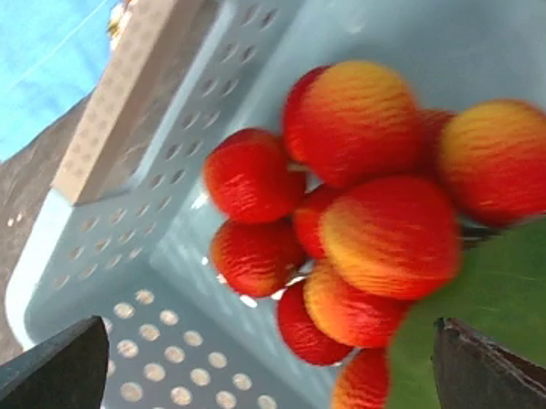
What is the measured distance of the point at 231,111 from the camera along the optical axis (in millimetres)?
253

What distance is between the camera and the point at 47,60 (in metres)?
0.289

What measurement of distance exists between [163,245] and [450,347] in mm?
180

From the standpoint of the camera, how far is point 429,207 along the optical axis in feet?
0.523

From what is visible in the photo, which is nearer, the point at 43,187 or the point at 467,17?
the point at 467,17

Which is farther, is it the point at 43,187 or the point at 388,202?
the point at 43,187

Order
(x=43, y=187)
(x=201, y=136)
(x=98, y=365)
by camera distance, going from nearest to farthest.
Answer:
1. (x=98, y=365)
2. (x=201, y=136)
3. (x=43, y=187)

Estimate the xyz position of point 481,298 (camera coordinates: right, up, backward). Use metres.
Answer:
(0.058, -0.026, -0.162)

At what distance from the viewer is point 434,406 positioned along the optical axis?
0.563 feet

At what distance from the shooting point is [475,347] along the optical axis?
119 millimetres

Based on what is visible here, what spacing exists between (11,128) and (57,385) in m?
0.227

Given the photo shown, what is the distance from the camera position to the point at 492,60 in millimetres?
217

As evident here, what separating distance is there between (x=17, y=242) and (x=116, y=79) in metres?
0.179

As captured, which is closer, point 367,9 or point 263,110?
point 367,9

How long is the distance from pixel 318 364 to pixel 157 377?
66 mm

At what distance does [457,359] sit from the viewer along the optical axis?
0.129 meters

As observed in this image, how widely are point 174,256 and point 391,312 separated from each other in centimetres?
13.7

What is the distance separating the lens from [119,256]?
0.256 metres

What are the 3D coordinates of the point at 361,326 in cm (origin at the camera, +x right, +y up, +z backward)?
(2.8, -3.8, -18.4)

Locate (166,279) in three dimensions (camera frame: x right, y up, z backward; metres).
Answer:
(-0.052, -0.036, -0.287)

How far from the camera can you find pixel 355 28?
233 mm

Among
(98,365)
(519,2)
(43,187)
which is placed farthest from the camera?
(43,187)
